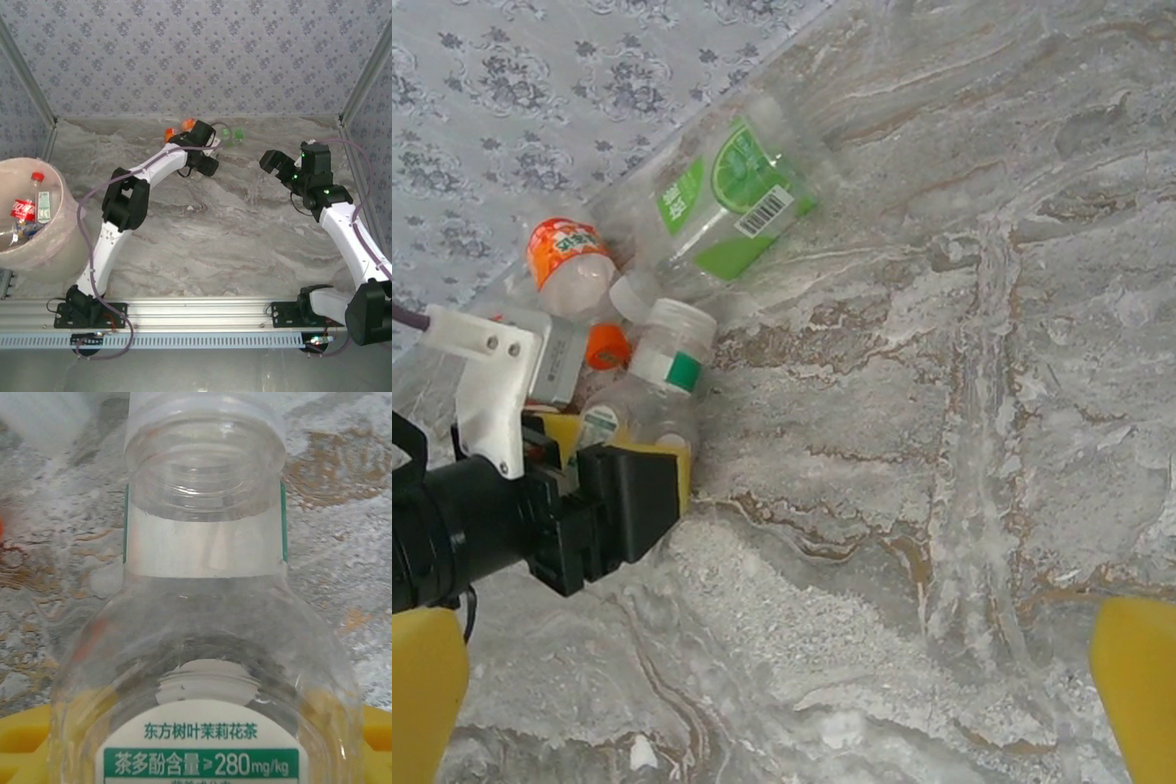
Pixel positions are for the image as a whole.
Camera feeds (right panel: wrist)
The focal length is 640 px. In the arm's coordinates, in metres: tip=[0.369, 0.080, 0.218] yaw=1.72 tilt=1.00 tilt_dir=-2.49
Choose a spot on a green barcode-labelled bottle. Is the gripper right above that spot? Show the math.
Green barcode-labelled bottle: at (736, 196)
Where the gripper would land: (1094, 637)
Error right in the image ~ -0.124 m
Error up in the image ~ 0.229 m
Image right, in the arm's axes = (cos(yaw), sin(yaw)) = (cos(1.72), sin(1.72)) = (-0.149, 0.989)
Image up, in the arm's axes = (-sin(yaw), cos(yaw)) = (-0.989, -0.149)
Move = error right * image right + error up * image up = -0.124 * (-0.149, 0.989) + 0.229 * (-0.989, -0.149) = (-0.208, -0.157) m
Goal = tip + move = (0.369, 0.080) + (-0.208, -0.157) = (0.161, -0.077) m
Distance to move = sqrt((-0.208)**2 + (-0.157)**2) = 0.261 m
Lined up (within 0.02 m)? 0.261 >= 0.02, so no
